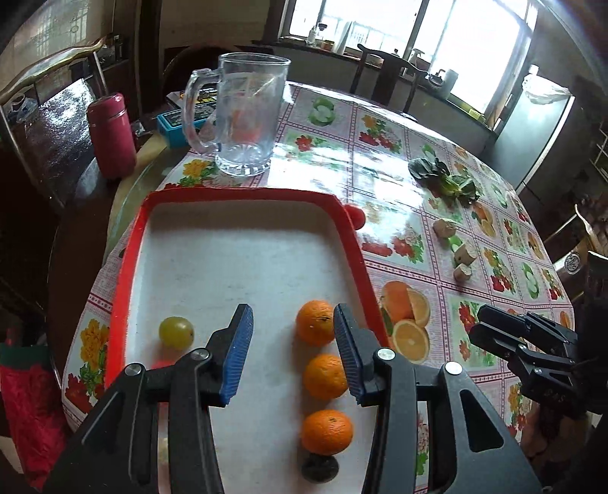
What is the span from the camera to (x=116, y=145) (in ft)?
0.817

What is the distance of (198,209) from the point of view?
227 mm

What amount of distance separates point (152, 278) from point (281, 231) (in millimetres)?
134

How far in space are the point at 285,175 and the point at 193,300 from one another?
20.3 centimetres

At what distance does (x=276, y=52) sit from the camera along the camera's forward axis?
3.603 feet

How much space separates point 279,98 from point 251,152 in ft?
0.254

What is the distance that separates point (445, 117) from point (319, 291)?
1761mm

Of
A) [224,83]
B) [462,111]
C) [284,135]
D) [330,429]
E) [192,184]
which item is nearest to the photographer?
[330,429]

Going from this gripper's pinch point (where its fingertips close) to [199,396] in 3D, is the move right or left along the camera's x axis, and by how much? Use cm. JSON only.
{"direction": "left", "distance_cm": 2.8}

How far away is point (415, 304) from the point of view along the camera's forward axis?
221mm

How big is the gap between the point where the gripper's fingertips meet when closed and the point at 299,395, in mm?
79

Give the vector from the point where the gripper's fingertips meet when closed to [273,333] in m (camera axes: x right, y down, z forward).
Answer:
(-0.015, 0.032, 0.049)

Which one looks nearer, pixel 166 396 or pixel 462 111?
pixel 166 396

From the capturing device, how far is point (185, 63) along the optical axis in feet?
3.599

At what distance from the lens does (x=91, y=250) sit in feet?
0.697

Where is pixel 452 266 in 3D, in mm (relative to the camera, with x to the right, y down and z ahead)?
(223, 24, 270)

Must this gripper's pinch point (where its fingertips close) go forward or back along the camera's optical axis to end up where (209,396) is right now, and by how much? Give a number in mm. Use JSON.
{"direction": "back", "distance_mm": 68}

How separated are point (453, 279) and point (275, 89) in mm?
321

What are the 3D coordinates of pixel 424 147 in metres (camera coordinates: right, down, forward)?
(0.291, -0.224, 0.420)

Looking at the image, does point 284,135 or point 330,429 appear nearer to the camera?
point 330,429

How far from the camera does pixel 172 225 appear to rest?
0.216 meters

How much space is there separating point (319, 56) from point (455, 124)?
1.074m

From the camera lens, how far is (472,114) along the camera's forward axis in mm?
1136

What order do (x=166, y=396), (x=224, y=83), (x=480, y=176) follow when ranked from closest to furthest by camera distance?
1. (x=166, y=396)
2. (x=224, y=83)
3. (x=480, y=176)

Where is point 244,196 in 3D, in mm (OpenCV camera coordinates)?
(-50, -55, 235)

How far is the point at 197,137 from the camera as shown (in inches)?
8.95

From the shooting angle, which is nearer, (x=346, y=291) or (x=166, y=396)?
(x=166, y=396)
